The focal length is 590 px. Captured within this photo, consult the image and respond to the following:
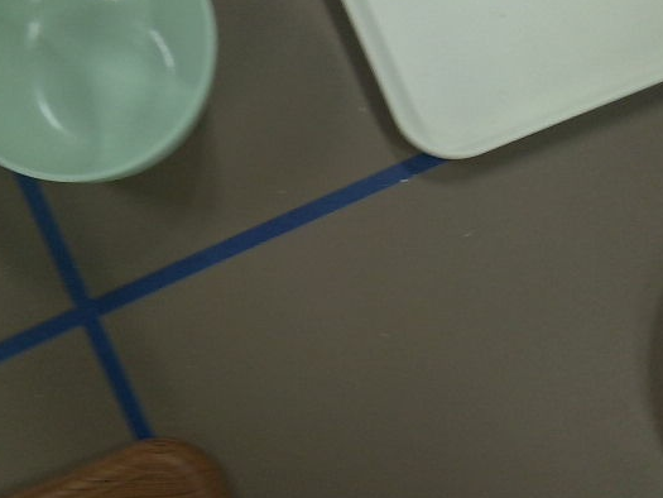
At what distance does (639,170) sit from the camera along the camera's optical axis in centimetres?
33.7

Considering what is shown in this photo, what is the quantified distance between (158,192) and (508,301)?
0.662 ft

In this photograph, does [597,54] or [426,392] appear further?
[597,54]

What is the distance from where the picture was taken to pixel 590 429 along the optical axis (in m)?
0.321

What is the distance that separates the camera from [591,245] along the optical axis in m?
0.332

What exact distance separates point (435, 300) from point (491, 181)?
0.241 feet

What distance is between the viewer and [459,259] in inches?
12.86

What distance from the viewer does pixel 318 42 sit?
1.085 feet

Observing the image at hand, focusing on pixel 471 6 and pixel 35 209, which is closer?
pixel 35 209

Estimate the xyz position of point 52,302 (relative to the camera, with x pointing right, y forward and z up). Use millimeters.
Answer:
(-151, 311, -29)

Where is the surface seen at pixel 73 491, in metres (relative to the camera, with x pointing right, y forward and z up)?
(-0.131, 0.289, -0.123)

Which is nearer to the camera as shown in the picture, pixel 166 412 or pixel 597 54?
pixel 166 412

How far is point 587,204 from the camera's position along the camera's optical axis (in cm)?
33.4

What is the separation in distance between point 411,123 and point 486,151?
0.149 feet

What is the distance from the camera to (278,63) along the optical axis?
32.9 centimetres

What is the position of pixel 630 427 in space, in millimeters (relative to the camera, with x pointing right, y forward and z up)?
(163, 322, -97)

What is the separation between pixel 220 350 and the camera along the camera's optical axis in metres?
0.315

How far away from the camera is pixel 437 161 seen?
1.081 feet

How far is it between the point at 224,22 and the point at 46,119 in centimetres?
11.0

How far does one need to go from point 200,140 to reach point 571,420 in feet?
0.834

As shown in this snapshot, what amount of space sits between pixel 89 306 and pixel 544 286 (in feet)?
0.820
